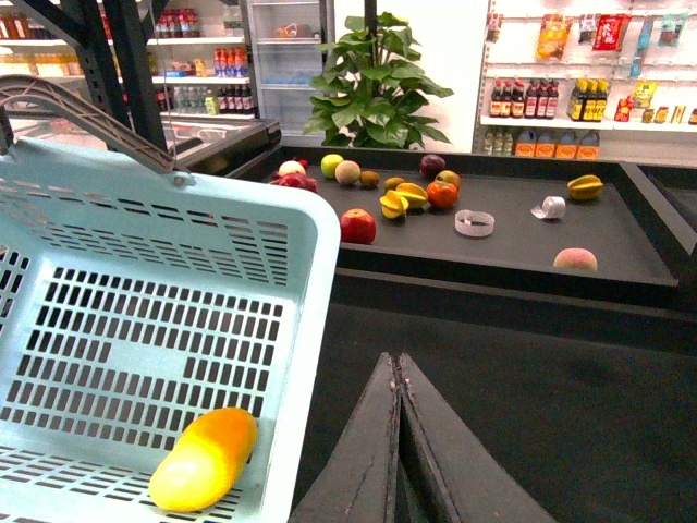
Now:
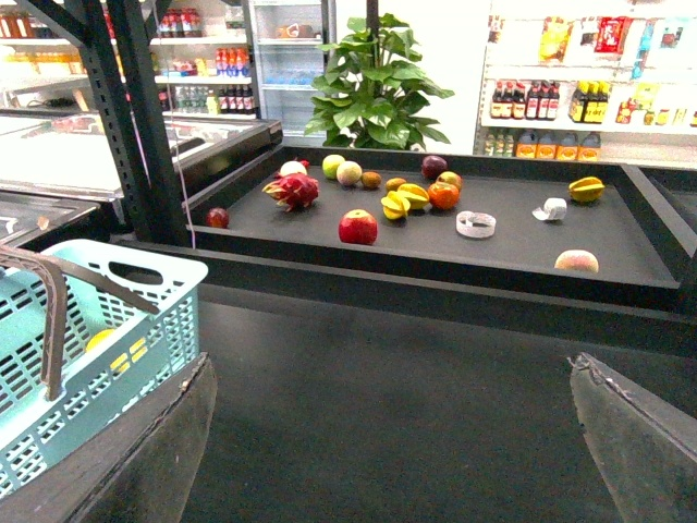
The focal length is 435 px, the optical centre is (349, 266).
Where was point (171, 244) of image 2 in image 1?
hidden
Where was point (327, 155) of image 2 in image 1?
[325, 154]
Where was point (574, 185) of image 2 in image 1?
[573, 184]
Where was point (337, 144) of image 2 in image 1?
[335, 143]
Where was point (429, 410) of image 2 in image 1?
hidden
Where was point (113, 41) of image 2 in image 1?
[110, 42]
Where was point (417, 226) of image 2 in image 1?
[416, 225]
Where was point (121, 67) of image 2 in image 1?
[118, 67]
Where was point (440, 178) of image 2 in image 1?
[438, 177]
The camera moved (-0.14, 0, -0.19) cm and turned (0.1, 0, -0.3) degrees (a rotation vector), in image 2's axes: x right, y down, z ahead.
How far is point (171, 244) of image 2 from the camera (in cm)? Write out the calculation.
In image 1: hidden, so can't triangulate
Estimated depth ≈ 96.2 cm
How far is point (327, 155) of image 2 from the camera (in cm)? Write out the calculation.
In image 1: (325, 154)
Lens distortion: small
Corrected for the turn = (325, 154) rotated by (-0.1, 0, 0.3) degrees = (326, 155)
Disparity in x = 326 - 327 = -1 px, too small to triangulate
Estimated depth ≈ 155.3 cm
